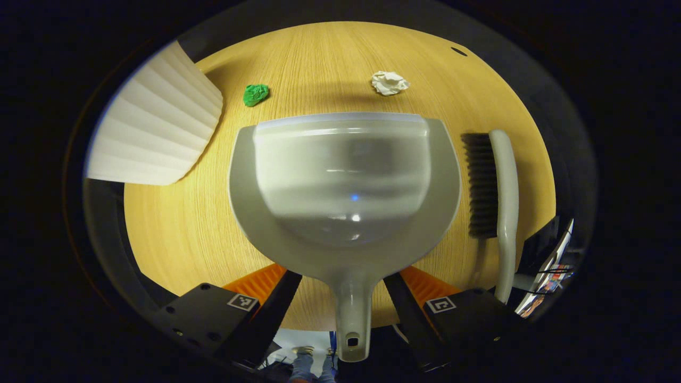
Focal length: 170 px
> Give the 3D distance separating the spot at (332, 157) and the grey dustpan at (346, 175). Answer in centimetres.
2.2 centimetres
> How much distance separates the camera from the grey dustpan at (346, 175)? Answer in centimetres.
14.8 centimetres
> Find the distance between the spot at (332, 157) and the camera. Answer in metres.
0.148 metres
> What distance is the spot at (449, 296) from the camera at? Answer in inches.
2.5 inches
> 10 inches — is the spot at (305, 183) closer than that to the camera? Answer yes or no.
Yes
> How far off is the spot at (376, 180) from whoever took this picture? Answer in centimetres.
14.7 centimetres
